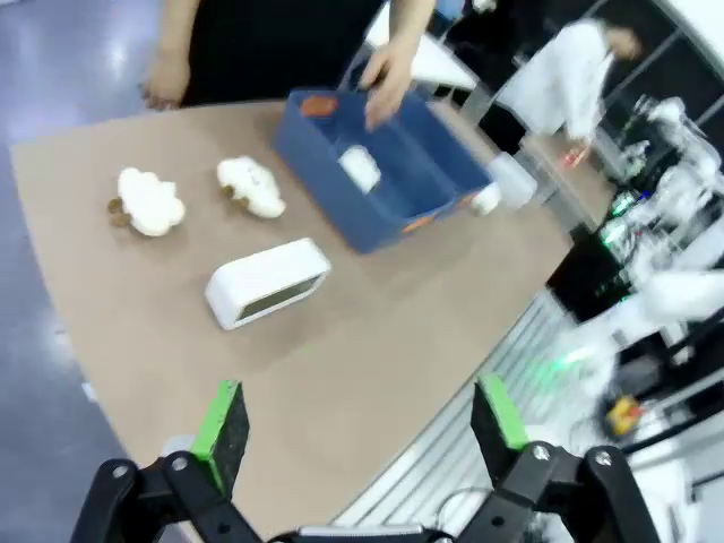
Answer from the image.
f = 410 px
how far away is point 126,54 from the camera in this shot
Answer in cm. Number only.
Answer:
167.2
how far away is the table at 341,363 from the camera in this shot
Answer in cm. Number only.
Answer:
49.1
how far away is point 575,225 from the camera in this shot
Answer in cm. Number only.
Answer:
201.7
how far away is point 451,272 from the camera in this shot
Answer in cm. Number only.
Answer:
70.4
